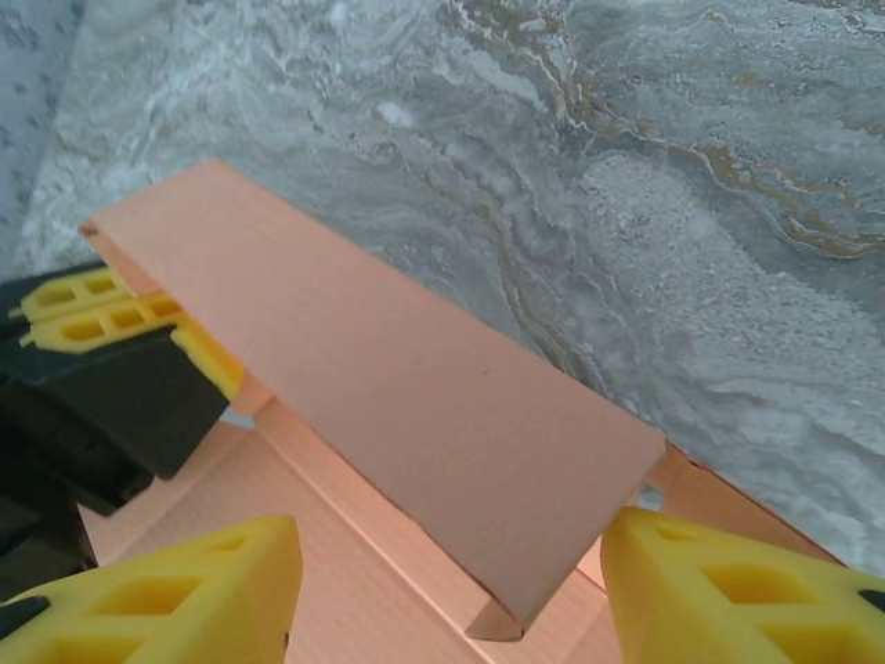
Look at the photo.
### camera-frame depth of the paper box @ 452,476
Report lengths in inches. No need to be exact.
3 inches

